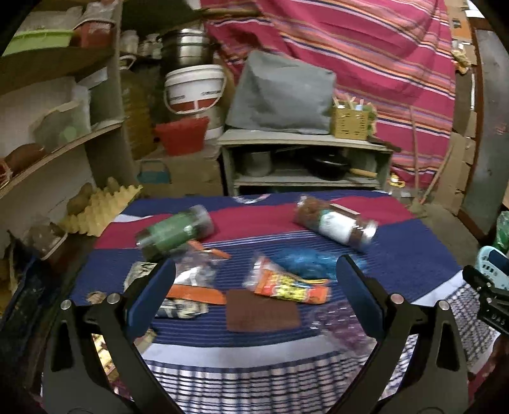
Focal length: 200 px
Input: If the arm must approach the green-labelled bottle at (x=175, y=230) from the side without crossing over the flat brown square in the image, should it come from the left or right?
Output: Left
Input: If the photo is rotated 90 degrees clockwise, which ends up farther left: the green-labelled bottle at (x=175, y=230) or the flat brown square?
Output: The flat brown square
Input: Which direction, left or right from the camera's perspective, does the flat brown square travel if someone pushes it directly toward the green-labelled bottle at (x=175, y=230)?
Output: Left
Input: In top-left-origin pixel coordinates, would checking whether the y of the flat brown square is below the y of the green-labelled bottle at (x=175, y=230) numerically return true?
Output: No
